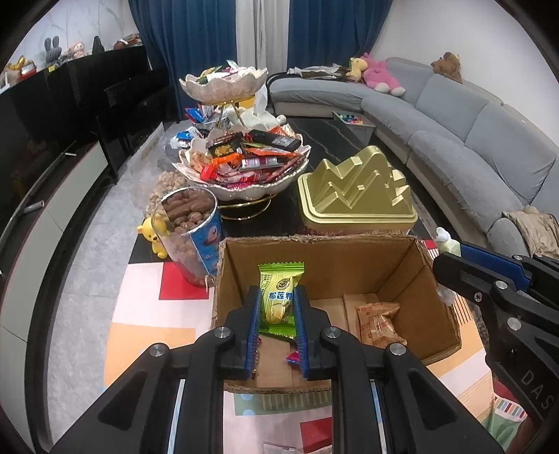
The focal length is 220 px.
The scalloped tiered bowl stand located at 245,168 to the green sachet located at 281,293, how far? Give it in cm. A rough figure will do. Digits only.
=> 30
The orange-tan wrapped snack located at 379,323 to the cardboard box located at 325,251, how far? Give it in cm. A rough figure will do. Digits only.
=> 13
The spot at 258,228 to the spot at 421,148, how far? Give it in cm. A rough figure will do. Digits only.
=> 102
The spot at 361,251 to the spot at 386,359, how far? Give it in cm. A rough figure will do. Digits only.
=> 19
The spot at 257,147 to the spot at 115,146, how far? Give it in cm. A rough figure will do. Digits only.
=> 167
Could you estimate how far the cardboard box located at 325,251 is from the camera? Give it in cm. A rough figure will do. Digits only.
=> 23
